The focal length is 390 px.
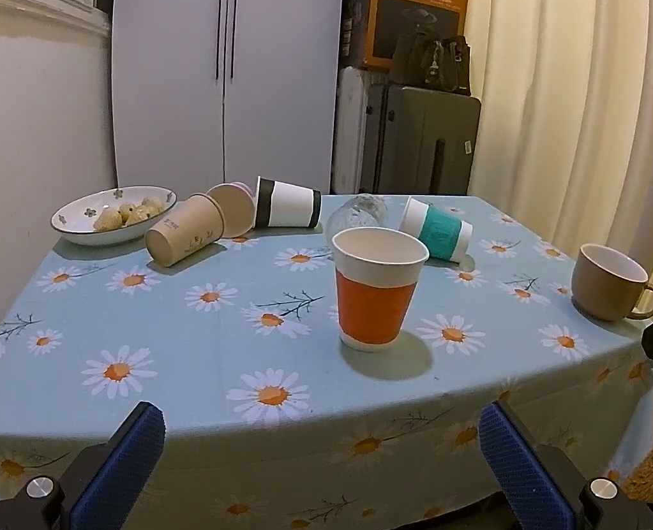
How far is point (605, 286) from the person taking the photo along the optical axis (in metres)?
0.369

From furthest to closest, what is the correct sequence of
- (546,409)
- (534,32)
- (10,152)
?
(534,32) → (10,152) → (546,409)

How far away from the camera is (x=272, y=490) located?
0.285 m

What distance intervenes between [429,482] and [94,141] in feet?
5.295

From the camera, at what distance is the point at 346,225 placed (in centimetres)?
52.4

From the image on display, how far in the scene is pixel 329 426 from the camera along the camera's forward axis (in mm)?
266

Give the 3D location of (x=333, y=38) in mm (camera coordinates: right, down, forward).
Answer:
(32, -1024, 1566)

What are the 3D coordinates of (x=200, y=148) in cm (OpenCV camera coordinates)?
(-55.9, -52.7, 165.2)

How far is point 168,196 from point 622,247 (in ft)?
3.440

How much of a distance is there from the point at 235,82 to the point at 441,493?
167.1cm

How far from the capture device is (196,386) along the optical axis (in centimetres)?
27.9

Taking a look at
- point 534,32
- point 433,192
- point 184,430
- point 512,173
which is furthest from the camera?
point 433,192

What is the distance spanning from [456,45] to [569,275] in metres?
1.147

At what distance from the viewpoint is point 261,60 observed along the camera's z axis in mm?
1541

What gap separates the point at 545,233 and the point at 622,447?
933mm

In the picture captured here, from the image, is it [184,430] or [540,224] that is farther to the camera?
[540,224]

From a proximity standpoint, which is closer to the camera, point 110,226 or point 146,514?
point 146,514

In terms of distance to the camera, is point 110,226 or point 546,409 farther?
point 110,226

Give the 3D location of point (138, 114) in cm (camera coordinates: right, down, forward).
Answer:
(-81.7, -67.5, 149.9)

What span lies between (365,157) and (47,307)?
1.403 meters

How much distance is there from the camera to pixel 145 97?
4.846 ft

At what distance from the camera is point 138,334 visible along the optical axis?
32.8 centimetres

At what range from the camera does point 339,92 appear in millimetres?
1699
